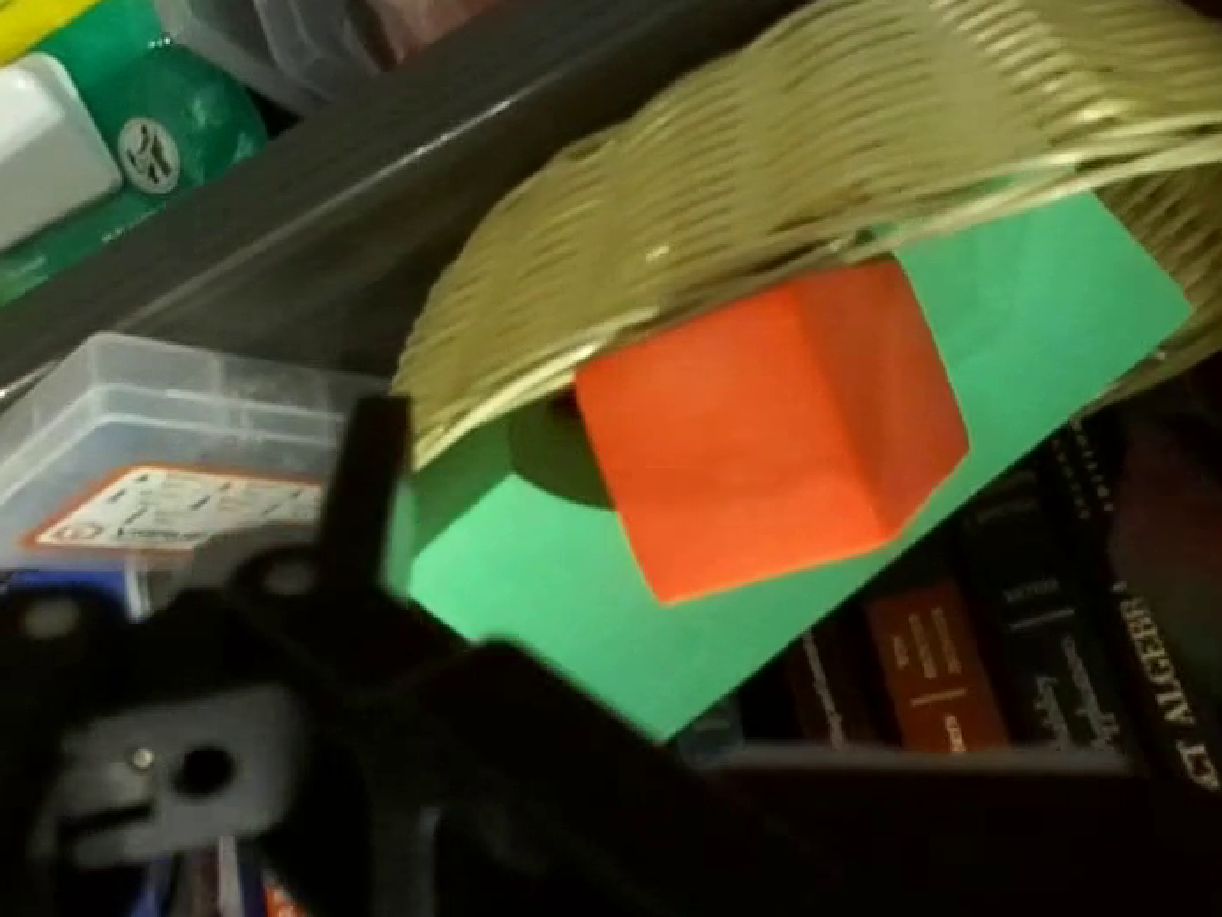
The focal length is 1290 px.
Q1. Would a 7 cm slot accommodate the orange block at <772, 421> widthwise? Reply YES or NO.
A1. YES

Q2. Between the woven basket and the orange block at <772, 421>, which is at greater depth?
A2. woven basket

